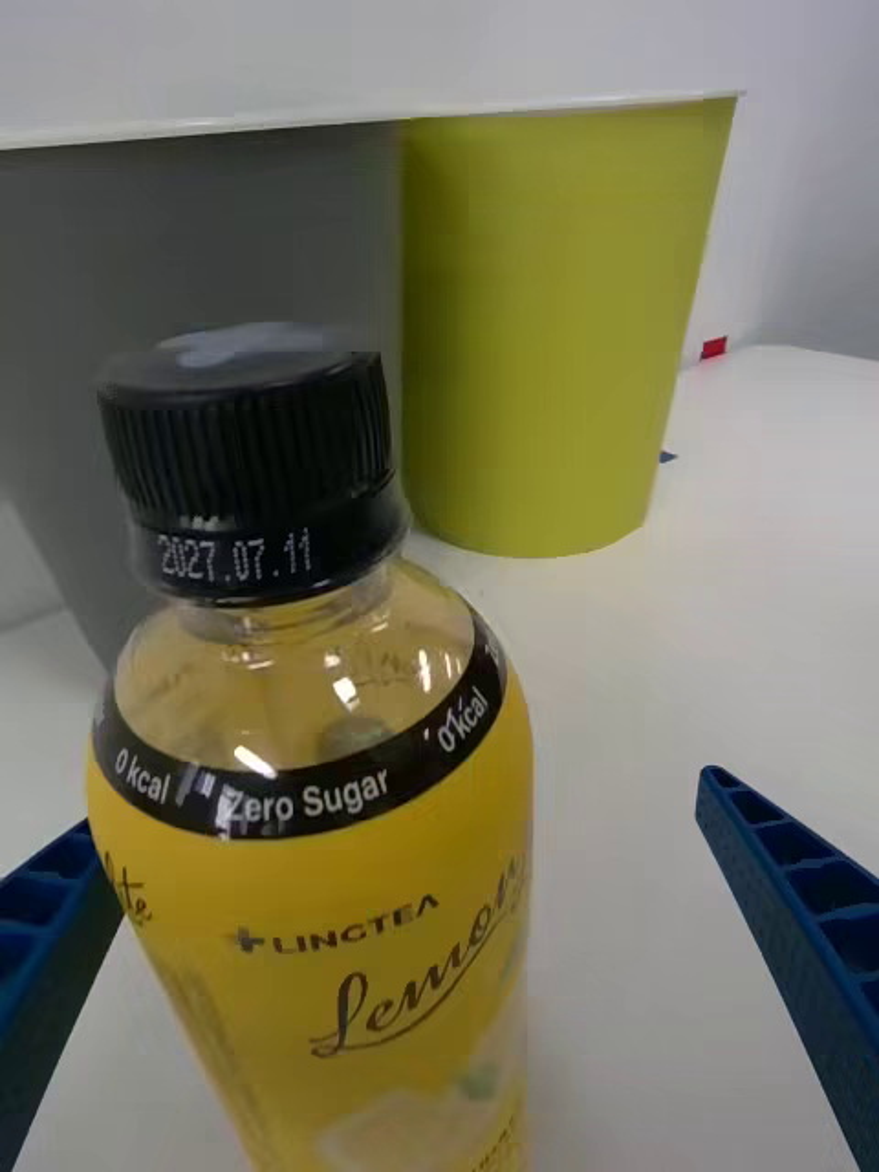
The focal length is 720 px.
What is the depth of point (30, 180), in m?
0.19
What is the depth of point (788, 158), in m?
0.65
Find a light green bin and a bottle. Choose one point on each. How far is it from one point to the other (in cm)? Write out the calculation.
Light green bin: pixel (559, 312), depth ≈ 34.0 cm
Bottle: pixel (312, 863), depth ≈ 7.7 cm
Difference across the image ≈ 17.6 cm
Depth difference = 34.0 − 7.7 = 26.3 cm
Total distance = √(difference across the image² + depth difference²) = √(17.6² + 26.3²) = 31.6 cm
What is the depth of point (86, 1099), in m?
0.20
